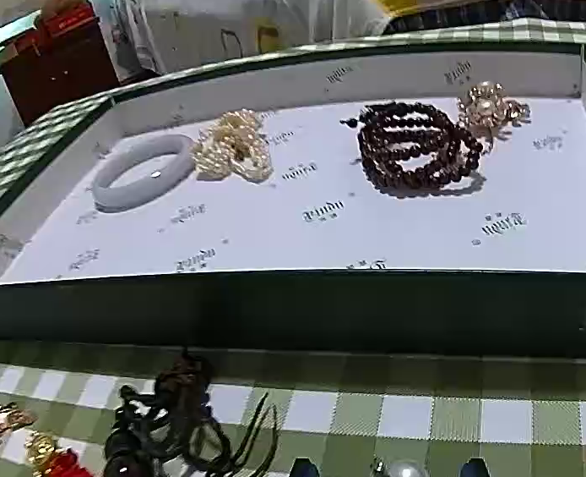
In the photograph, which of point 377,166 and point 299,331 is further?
point 377,166

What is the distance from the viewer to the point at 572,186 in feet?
0.680

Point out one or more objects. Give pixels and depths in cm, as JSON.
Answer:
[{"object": "green tray", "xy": [306, 312], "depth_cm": 15.6}]

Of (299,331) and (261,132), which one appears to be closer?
(299,331)

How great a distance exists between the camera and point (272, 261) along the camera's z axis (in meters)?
0.213

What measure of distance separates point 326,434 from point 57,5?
2349 mm

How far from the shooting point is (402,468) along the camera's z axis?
0.113 metres

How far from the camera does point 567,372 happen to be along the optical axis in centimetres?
13.7

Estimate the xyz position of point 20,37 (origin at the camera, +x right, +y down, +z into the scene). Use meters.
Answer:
(-1.165, -0.887, 1.872)

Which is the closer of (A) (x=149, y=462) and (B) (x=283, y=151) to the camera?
(A) (x=149, y=462)

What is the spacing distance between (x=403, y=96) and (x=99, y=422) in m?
0.252

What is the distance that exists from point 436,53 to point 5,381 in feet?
0.951

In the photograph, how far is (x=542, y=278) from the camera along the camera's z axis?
0.122m

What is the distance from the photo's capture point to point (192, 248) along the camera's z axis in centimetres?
23.7

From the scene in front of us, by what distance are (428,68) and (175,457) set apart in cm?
25.9

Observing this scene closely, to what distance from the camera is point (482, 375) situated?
0.475ft

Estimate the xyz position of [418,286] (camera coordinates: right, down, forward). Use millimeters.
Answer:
(33, 12, 136)

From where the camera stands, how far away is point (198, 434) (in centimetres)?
15.2
